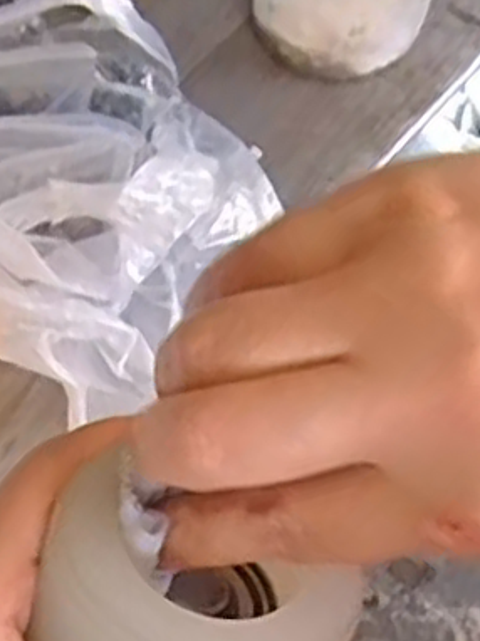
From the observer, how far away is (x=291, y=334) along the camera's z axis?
6.88 inches

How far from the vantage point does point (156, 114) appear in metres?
0.580

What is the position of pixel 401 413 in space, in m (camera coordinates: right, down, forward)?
(0.027, 0.016, 0.168)

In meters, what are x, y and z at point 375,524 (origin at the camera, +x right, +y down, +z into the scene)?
(0.024, 0.037, 0.179)

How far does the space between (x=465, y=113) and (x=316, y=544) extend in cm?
104.7

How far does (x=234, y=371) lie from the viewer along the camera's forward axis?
0.575ft

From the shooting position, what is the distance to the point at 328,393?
0.556ft

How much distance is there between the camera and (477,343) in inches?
6.67

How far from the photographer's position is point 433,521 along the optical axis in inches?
6.75

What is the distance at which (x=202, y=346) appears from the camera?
17.9cm

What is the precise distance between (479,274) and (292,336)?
3.3 cm

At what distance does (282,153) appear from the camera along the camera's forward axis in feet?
2.081

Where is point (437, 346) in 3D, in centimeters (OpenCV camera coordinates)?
(3.2, 0.5, 16.9)

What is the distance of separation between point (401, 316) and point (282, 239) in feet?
0.099

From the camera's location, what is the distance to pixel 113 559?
0.193 meters
